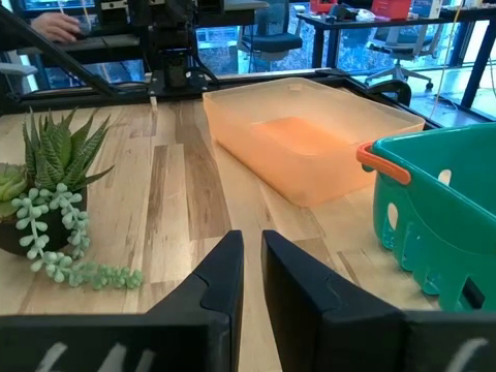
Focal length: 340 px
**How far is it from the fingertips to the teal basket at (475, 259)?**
It measures 157 millimetres.

